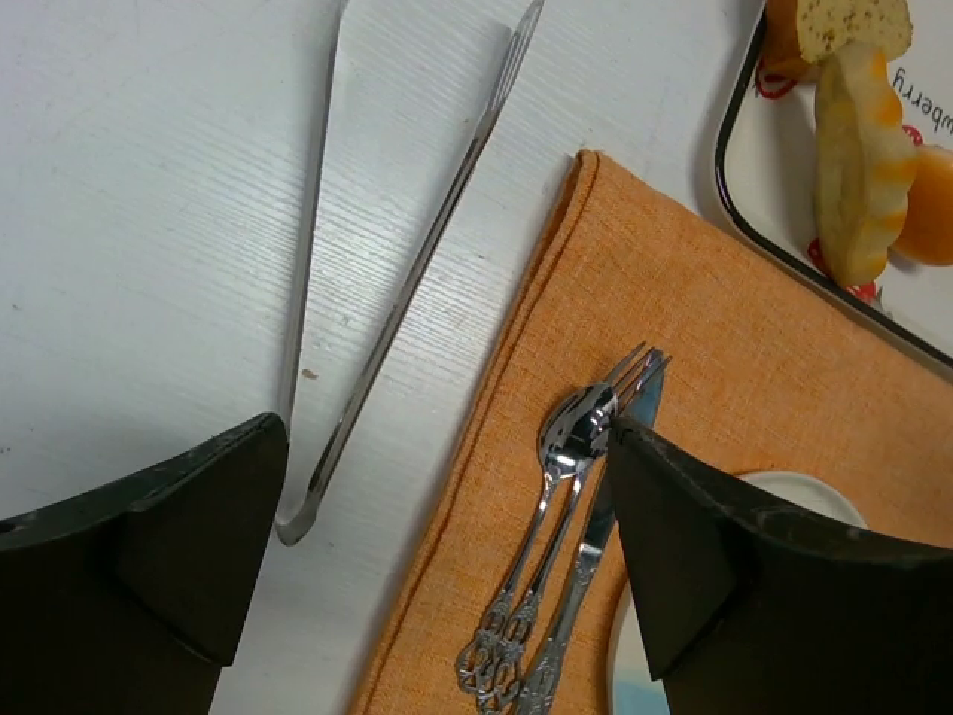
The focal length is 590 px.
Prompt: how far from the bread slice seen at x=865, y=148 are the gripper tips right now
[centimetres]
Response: 29.5cm.

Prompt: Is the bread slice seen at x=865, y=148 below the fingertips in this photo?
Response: No.

